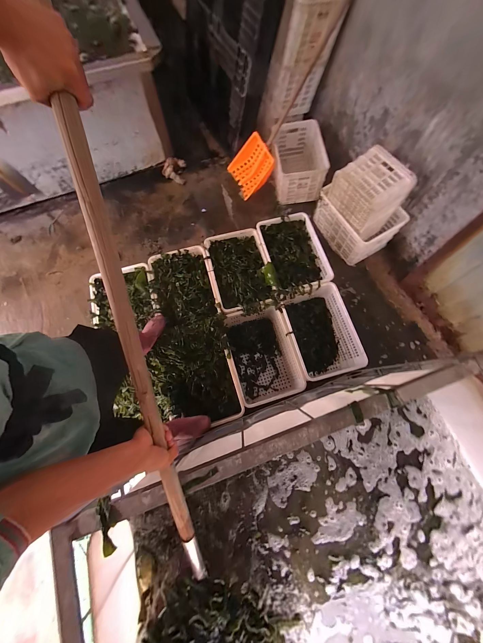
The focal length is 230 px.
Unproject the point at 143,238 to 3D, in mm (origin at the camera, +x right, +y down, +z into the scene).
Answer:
(-788, -668, 1822)

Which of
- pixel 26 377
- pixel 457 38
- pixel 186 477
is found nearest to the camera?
pixel 26 377

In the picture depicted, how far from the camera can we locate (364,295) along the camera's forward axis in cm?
167.0

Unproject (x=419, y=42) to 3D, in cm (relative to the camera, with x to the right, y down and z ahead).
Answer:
(92.9, -145.4, 118.4)

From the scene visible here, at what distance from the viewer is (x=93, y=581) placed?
21.97 inches

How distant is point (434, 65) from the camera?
3.739ft

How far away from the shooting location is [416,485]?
0.78 metres

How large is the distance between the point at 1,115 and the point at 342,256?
2358 mm

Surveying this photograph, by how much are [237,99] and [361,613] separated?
2.69m

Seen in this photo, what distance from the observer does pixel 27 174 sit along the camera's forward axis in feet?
5.33

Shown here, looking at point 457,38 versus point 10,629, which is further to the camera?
point 10,629

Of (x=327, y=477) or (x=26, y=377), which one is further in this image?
(x=327, y=477)

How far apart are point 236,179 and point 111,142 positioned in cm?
97.4

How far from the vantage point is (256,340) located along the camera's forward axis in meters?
1.52

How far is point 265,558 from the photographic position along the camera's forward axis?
28.66 inches

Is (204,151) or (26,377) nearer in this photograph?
(26,377)

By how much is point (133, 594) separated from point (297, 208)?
2285 mm

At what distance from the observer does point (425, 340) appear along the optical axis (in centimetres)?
156.6

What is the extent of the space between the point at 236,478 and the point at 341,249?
163.8 centimetres

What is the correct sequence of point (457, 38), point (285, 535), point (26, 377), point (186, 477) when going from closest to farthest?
point (26, 377), point (186, 477), point (285, 535), point (457, 38)

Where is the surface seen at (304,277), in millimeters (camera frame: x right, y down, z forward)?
(392, -275, 1426)

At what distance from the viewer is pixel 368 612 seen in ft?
2.30

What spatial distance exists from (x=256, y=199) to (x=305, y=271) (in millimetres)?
904
